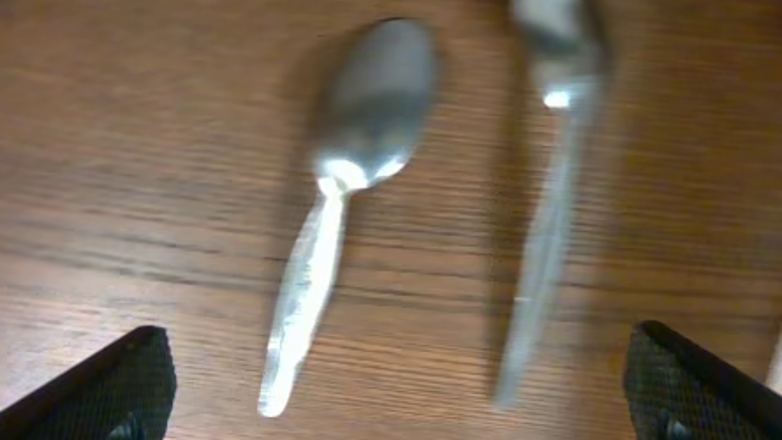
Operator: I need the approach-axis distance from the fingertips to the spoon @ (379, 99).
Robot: roughly 7.4 centimetres
